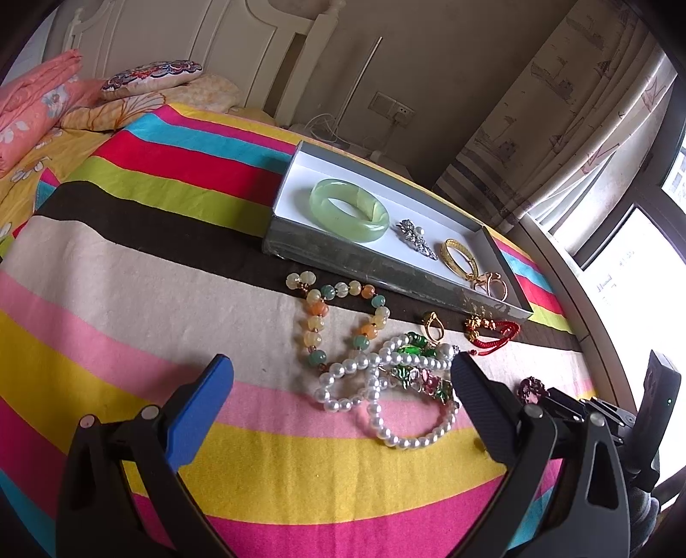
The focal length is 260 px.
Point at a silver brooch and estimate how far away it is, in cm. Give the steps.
Pixel: (413, 233)
Edge pixels: (401, 221), (437, 257)
Apparent size = √((437 − 401)² + (257 − 221)²) = 51 px
Actual size ≈ 5.6 cm
Distance from the camera = focal length × actual size ÷ apparent size = 260 × 5.6 ÷ 51 = 28.5 cm
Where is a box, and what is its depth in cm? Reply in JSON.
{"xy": [389, 262], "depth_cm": 18.2}
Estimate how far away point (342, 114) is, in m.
0.846
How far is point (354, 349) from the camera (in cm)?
15.9
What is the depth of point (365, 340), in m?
0.157
